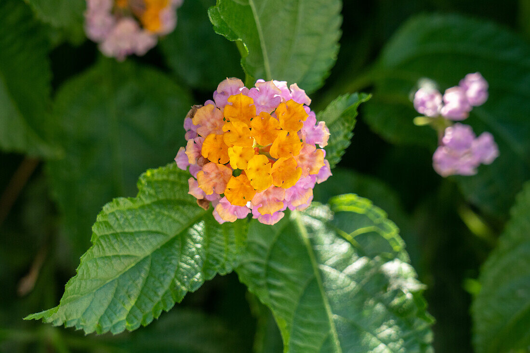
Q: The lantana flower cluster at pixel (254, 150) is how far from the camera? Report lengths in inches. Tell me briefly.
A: Around 5.1 inches.
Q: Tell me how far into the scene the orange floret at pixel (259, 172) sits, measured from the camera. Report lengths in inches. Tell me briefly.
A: That's 5.0 inches.
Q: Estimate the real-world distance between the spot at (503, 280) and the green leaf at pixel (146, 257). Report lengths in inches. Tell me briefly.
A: Estimated: 4.5 inches.
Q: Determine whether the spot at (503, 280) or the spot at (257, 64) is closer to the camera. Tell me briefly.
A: The spot at (257, 64), I think.
